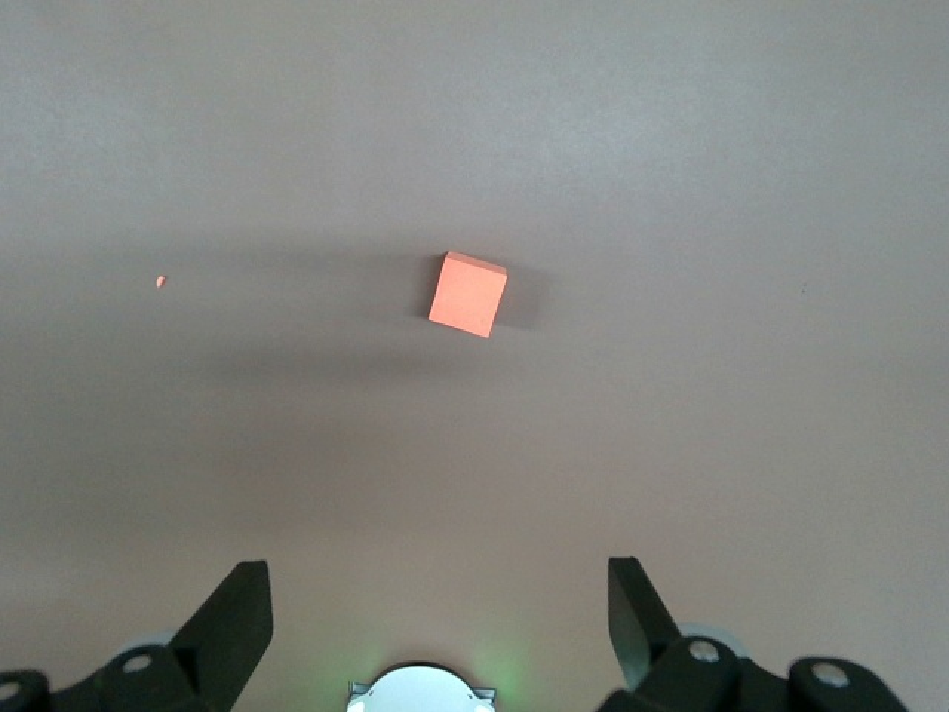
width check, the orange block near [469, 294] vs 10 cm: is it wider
No

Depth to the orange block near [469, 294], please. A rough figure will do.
52 cm

